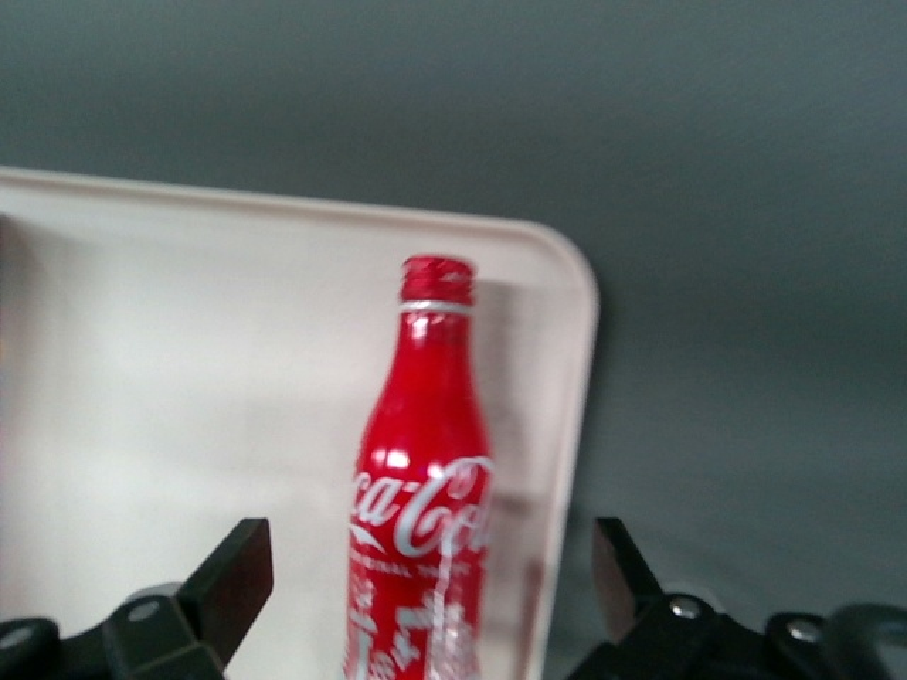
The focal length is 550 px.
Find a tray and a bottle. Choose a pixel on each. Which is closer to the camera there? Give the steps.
Tray: pixel (170, 397), depth ≈ 26.1 cm
Bottle: pixel (421, 496), depth ≈ 19.0 cm
Depths: 19.0 < 26.1
Closer to the camera: bottle
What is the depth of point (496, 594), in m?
0.23
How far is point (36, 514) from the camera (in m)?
0.27
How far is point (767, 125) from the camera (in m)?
0.23
